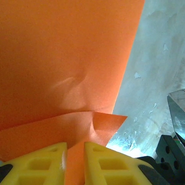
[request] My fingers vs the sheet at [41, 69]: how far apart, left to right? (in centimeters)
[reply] Left by 1.4 cm.
